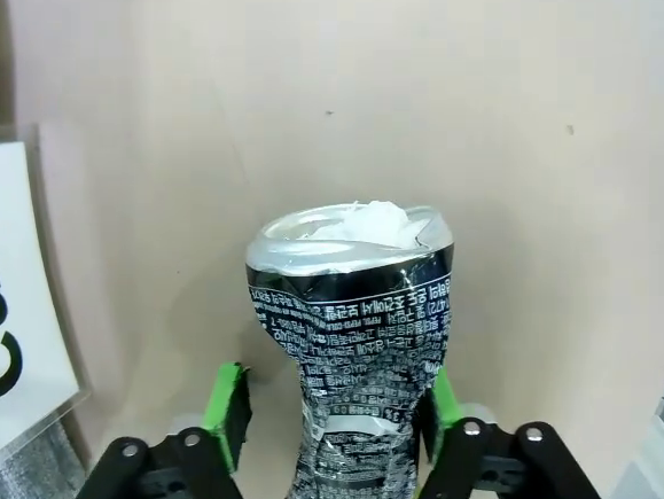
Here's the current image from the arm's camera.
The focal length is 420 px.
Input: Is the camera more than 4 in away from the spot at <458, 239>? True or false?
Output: true
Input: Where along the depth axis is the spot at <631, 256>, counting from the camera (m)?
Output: 0.143
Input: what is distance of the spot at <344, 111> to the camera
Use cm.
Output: 13.0
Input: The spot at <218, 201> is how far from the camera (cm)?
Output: 13.8
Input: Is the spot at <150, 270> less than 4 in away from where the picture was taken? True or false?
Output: false
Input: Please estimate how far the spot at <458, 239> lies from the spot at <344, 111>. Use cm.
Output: 5.8
